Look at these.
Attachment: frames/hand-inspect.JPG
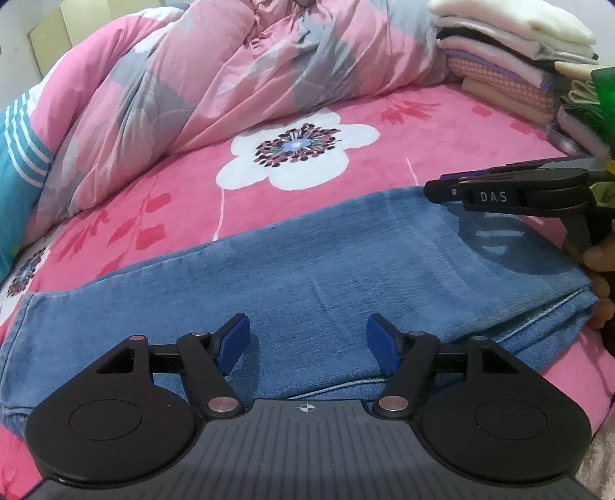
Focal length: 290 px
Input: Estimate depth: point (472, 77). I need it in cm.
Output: 43.0
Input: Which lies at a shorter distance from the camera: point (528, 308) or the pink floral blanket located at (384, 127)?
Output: point (528, 308)
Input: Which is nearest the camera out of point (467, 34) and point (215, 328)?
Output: point (215, 328)
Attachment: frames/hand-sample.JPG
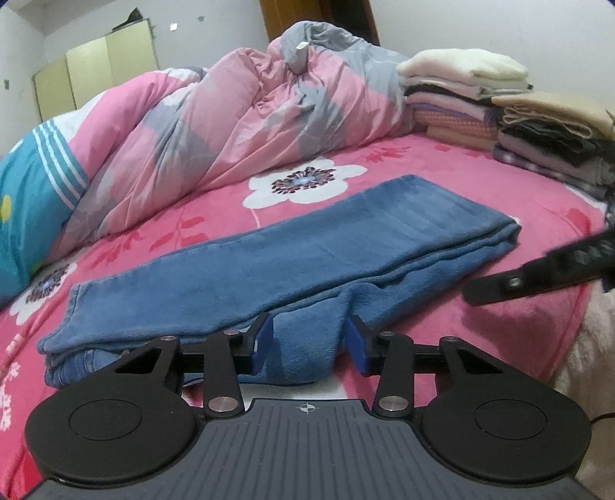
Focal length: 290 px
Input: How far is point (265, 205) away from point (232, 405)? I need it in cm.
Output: 43.1
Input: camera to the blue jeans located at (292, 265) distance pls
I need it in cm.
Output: 25.6
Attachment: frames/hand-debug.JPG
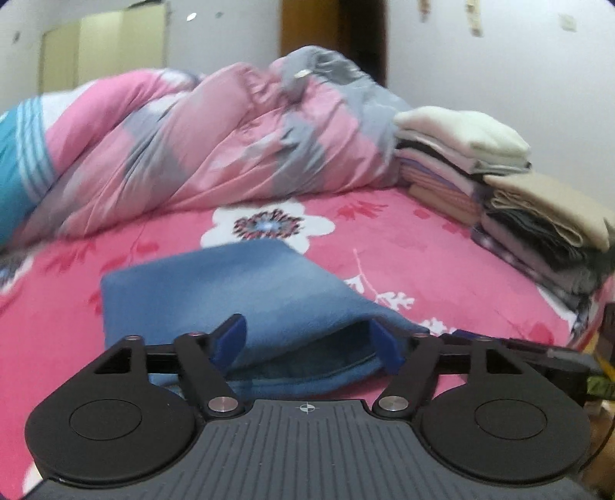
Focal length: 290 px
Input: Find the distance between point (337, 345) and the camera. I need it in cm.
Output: 21.1
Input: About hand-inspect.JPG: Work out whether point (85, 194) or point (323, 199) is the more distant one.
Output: point (85, 194)
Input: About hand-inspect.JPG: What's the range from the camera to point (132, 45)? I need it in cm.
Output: 39.3
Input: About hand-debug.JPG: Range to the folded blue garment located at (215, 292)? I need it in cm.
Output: 26.0
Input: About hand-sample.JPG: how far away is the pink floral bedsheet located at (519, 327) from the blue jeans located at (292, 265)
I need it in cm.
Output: 19.3
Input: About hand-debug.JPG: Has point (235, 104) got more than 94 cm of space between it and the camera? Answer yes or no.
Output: no
